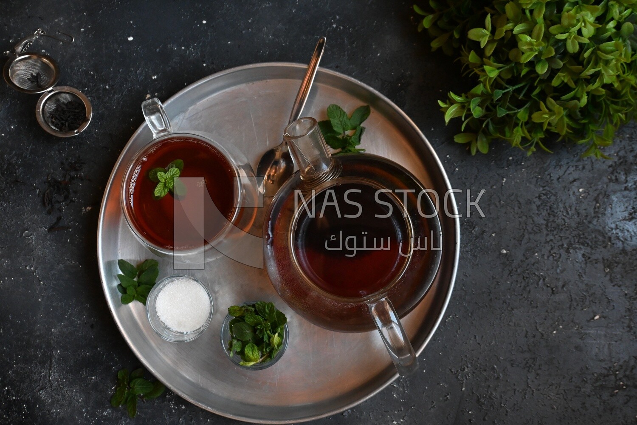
Operator: I'd like to know the distance between the glass pitcher of tea at (351, 241) and the metal spoon at (281, 154). Roughly is fine.
Robot: 0.12 meters
Operator: I want to know how far the glass bowl of mint leaves at (255, 334) is from the glass bowl of sugar at (179, 307). Roughly is fine.
Robot: 0.07 meters
Operator: Measured from the camera, is the metal spoon farther than the glass pitcher of tea? Answer yes or no.
Robot: Yes
Operator: What's the distance from my viewpoint to pixel (502, 328)? Roughly is fine.
Robot: 0.55 meters
Operator: What's the distance to the glass bowl of sugar at (179, 307) from the camera position? Roughly is fine.
Robot: 0.51 meters
Operator: Tell me the distance from the camera to the glass bowl of mint leaves at (255, 334). Roughly is fine.
Robot: 0.49 meters
